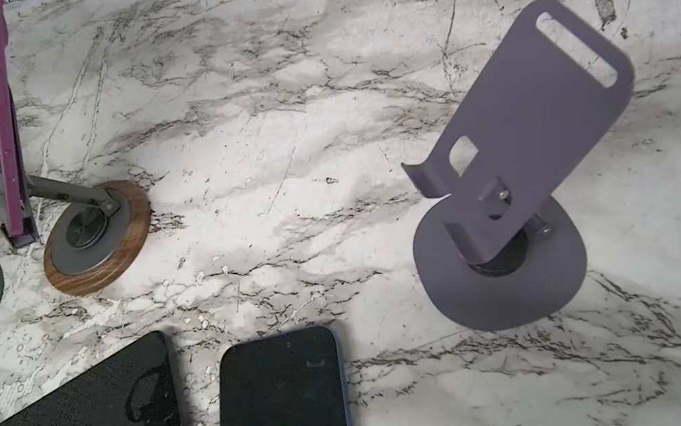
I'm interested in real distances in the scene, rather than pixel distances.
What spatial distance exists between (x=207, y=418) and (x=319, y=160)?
179 mm

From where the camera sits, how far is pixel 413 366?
0.238 metres

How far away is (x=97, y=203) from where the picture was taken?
1.110 feet

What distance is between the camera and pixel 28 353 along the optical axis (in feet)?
1.040

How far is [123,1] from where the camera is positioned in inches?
22.33

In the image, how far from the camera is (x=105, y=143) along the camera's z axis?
0.426 m

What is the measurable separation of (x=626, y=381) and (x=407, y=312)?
0.104 m

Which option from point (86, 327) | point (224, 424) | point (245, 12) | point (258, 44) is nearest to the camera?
point (224, 424)

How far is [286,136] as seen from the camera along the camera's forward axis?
35.9 centimetres

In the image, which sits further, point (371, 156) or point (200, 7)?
point (200, 7)

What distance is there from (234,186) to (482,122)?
200 millimetres

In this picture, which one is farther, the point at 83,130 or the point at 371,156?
the point at 83,130

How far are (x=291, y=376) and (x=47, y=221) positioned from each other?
28.7 centimetres

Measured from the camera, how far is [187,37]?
480 mm

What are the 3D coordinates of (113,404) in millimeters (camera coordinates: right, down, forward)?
(-142, 111, 266)

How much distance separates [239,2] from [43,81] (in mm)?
252

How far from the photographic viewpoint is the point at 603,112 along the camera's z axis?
0.163m

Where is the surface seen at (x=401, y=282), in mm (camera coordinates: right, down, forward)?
(34, 38, 267)

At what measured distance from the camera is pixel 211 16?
48.6cm

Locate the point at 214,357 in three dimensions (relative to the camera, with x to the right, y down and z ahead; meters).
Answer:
(-0.079, 0.084, 0.274)

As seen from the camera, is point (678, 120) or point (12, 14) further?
point (12, 14)

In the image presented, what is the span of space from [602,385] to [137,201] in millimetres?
329

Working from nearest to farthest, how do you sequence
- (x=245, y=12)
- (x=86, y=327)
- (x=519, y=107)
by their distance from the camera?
(x=519, y=107) < (x=86, y=327) < (x=245, y=12)
